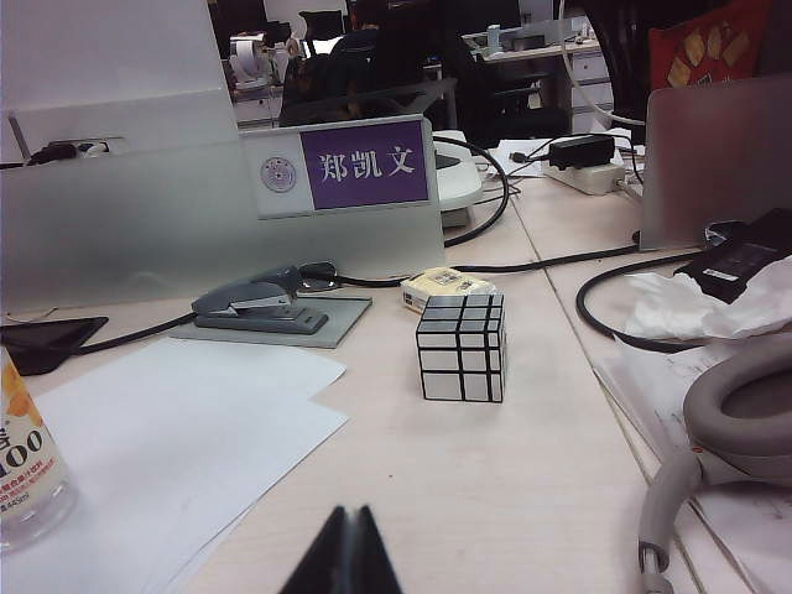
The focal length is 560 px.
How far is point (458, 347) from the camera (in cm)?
38.2
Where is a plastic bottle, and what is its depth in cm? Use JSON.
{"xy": [37, 494], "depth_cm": 33.2}
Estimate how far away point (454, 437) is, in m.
0.367
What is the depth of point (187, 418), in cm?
42.5
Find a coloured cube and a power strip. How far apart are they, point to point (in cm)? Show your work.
Coloured cube: pixel (460, 334), depth ≈ 37.8 cm
Power strip: pixel (595, 180), depth ≈ 78.8 cm
Offset in the image plane ≈ 29.7 cm
Depth offset = 78.8 − 37.8 = 41.0 cm
Total distance = √(offset in the image plane² + depth offset²) = √(29.7² + 41.0²) = 50.6 cm
